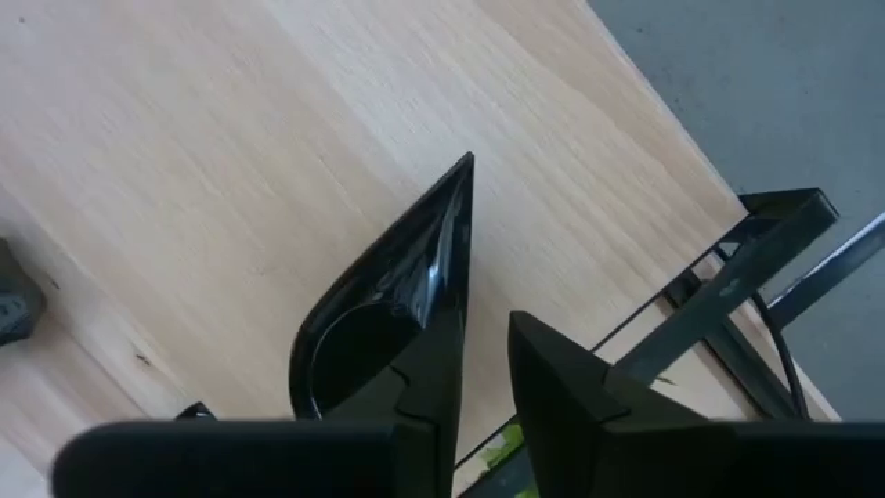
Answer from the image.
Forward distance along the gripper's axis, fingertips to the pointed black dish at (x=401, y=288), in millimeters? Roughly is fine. 27 mm
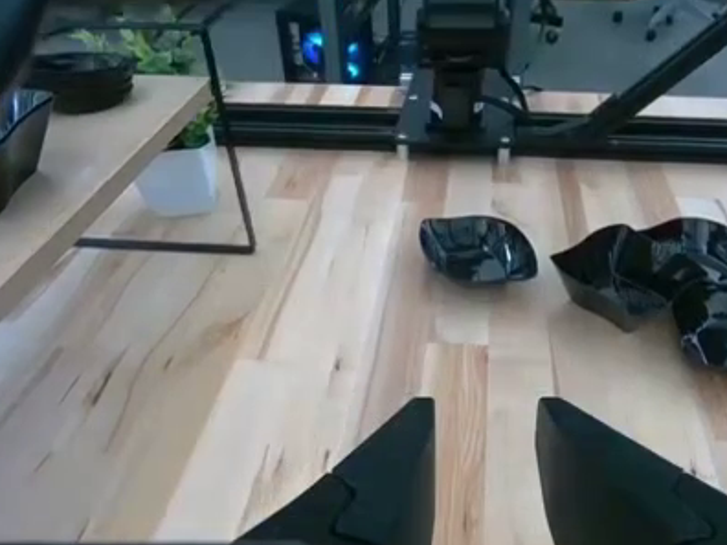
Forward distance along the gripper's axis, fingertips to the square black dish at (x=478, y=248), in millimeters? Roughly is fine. 370 mm
